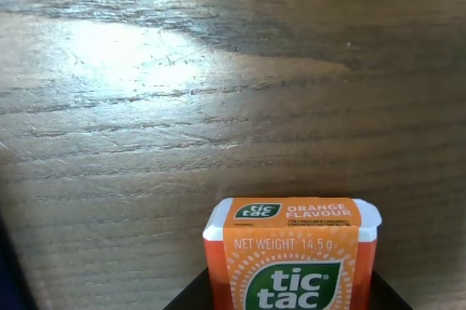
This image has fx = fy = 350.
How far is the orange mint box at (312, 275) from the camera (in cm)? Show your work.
Real size ≈ 3.4 cm
Endpoints: (210, 275), (370, 275)
Size in pixels = 370 - 210 = 160 px
Distance = focal length * real size / size in pixels = 350 * 3.4 / 160 = 7.4 cm
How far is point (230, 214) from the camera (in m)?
0.077
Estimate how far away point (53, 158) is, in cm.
8.1
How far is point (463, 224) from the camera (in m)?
0.098
